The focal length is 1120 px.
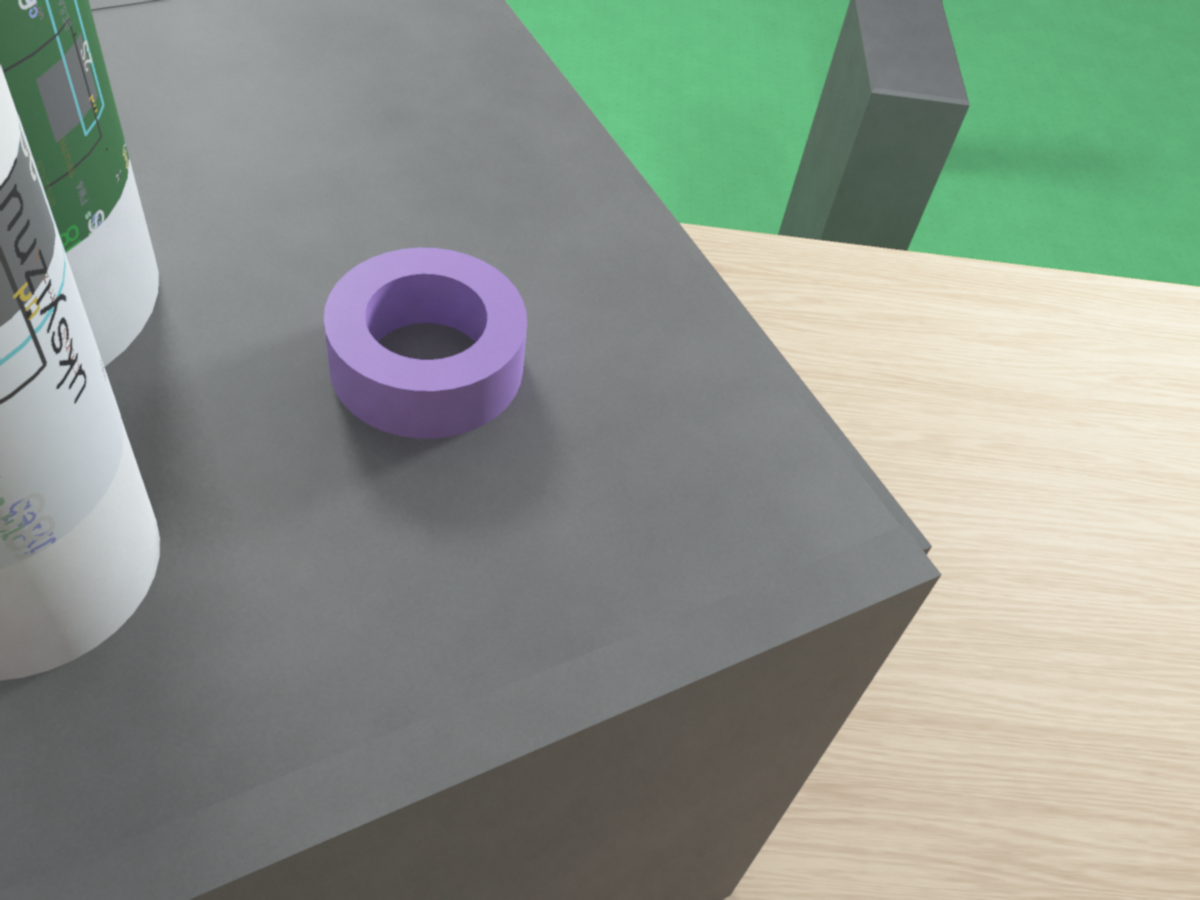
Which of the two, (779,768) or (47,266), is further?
(779,768)

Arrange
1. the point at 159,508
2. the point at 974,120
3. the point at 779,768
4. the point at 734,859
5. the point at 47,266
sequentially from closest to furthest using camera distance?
the point at 47,266 < the point at 159,508 < the point at 779,768 < the point at 734,859 < the point at 974,120

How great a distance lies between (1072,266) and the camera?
6.794 feet

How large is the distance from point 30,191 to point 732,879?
1.274 ft

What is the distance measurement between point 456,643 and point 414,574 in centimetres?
2.1

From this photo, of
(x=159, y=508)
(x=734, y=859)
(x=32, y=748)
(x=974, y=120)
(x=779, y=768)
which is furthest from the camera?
(x=974, y=120)

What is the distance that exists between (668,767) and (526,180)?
18.9cm

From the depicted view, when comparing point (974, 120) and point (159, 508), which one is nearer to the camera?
point (159, 508)

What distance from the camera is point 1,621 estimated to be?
0.736ft

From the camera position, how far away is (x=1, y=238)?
17.3 centimetres

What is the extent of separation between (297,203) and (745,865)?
1.011ft

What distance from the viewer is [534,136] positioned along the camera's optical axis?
1.247ft

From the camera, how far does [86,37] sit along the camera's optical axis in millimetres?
252

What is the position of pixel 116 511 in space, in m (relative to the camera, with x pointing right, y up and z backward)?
(-0.100, -0.013, -0.233)

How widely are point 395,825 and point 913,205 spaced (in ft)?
4.394

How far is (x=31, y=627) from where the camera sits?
0.754 feet

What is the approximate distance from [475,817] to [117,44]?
29.2 centimetres

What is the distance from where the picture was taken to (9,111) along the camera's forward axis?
0.172 meters

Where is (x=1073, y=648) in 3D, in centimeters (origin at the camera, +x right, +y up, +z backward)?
(25.1, -10.5, -59.4)

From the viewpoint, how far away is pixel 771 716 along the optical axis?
0.310 metres

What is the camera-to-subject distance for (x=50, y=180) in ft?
0.826

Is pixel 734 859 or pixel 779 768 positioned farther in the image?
pixel 734 859

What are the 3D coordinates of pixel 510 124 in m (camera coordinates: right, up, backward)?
(-0.031, 0.111, -0.383)
